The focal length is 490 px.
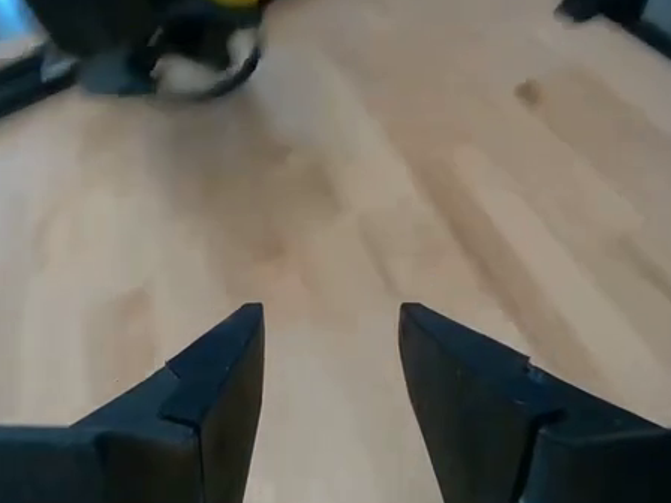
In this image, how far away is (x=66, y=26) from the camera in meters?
0.23

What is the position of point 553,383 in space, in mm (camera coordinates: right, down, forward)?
(30, 18, 70)

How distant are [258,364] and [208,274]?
22.4 centimetres

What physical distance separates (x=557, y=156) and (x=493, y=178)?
4.1 centimetres

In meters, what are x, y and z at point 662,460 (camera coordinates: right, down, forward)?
(0.026, 0.017, 0.041)

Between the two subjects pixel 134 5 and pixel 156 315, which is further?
pixel 156 315

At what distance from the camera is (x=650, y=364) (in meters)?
0.23

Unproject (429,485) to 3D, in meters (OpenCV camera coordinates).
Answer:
(0.041, 0.104, 0.219)

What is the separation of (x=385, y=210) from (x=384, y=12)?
0.729ft

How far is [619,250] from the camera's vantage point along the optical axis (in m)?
0.27

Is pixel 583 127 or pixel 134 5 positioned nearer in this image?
pixel 134 5

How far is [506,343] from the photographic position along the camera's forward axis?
0.25 metres

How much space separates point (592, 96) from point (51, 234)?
1.305 ft

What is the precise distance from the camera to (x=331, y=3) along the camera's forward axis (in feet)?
1.50

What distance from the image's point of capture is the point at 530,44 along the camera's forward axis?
37.0cm

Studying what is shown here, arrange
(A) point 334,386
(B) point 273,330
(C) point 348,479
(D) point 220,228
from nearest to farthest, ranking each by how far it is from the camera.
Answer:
(C) point 348,479
(A) point 334,386
(B) point 273,330
(D) point 220,228

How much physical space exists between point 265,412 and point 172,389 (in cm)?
19.7

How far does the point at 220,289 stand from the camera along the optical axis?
29.9 centimetres

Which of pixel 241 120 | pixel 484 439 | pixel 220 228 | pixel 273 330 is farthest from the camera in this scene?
pixel 241 120

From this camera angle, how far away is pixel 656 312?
245mm

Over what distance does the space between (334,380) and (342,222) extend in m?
0.10

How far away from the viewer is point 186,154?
1.237ft
